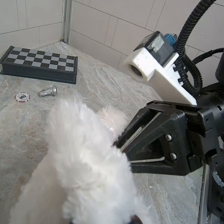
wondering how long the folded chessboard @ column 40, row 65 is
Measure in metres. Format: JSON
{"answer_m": 0.249}
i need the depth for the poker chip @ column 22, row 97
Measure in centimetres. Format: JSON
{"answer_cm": 49.3}
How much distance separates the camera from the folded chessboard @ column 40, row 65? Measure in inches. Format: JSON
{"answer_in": 22.3}
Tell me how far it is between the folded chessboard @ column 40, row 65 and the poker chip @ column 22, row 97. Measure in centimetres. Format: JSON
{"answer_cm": 12.7}
